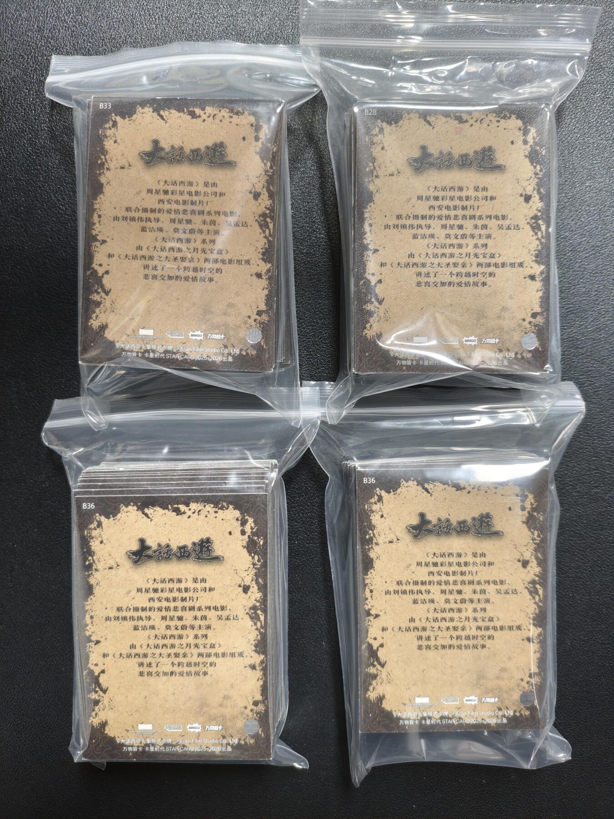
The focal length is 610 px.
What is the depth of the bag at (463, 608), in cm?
21.0
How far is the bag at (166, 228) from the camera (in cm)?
20.8
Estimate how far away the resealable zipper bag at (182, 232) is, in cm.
20.8
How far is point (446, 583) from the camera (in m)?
0.200
